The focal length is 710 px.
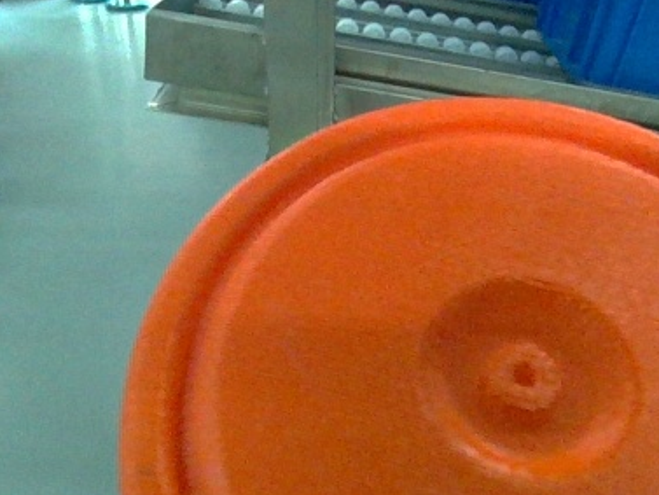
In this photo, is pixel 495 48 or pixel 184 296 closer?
pixel 184 296

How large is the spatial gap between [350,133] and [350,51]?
68.0cm

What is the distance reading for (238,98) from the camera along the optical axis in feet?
2.504

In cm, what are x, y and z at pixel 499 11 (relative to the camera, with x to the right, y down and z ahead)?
(27.7, -38.7, 114.6)

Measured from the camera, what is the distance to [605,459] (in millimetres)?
74

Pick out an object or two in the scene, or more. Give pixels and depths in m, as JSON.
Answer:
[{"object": "big orange disc", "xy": [520, 392], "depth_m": 0.077}]

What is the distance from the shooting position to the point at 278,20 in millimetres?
669

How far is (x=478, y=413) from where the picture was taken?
0.077 meters

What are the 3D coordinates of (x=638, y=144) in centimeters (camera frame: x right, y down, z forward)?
(3.7, -1.3, 8.4)

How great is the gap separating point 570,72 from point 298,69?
1.214ft

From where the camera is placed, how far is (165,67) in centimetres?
74.5

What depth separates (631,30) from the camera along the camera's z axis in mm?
764

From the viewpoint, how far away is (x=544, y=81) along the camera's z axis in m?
0.727

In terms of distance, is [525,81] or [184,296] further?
[525,81]

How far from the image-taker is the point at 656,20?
0.756 metres

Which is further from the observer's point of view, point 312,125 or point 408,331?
point 312,125

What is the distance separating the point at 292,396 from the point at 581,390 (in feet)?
0.106

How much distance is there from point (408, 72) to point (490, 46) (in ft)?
1.080
